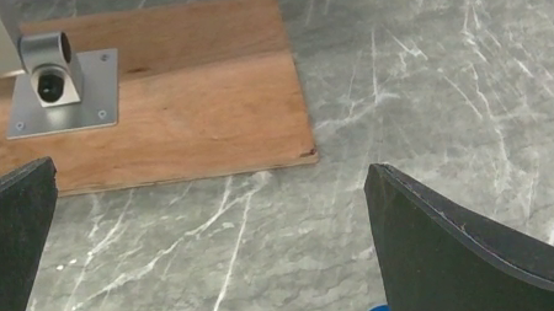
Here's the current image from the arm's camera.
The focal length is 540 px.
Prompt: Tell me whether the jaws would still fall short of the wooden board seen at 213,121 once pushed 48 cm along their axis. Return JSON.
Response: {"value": false}

